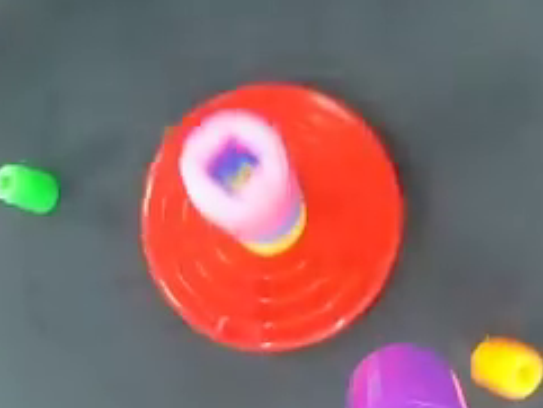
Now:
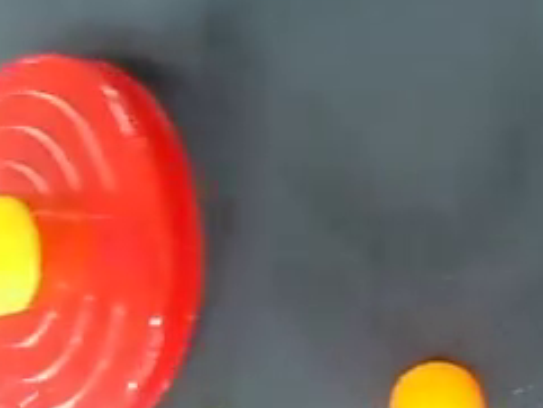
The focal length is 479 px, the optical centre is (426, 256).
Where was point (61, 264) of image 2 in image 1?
[322, 239]
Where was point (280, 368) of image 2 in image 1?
[422, 331]
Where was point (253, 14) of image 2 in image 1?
[455, 139]
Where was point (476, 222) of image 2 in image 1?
[535, 281]
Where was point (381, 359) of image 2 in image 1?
[476, 337]
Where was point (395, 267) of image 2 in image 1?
[495, 293]
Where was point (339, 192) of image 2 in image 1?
[478, 249]
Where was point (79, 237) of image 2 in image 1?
[343, 228]
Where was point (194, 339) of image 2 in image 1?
[377, 305]
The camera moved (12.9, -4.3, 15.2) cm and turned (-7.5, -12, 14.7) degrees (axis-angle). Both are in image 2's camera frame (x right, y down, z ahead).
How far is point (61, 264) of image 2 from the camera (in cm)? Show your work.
Same point in image 1: (322, 239)
Lens distortion: too large to triangulate
Depth by eye ≈ 14.2 cm
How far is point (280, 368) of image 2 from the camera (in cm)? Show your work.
Same point in image 1: (422, 331)
Lens distortion: too large to triangulate
Depth by eye ≈ 17.2 cm
